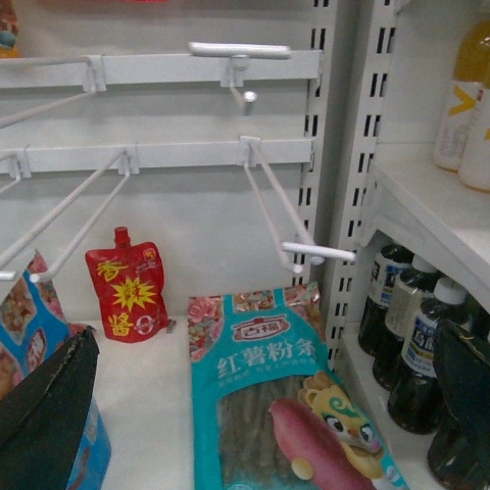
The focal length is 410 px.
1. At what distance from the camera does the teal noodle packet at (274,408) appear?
43.2 cm from the camera.
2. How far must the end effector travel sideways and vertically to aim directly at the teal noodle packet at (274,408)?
4.4 cm to the right and 28.9 cm down to line up with the teal noodle packet at (274,408).
